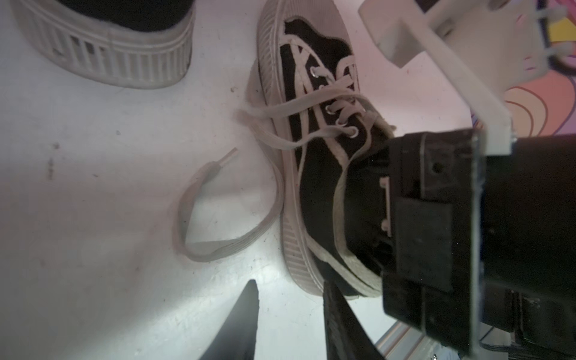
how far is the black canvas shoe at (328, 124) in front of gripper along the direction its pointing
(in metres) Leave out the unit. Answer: 0.085
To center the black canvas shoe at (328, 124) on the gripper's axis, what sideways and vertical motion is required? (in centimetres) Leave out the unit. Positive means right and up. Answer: +3.0, +5.4
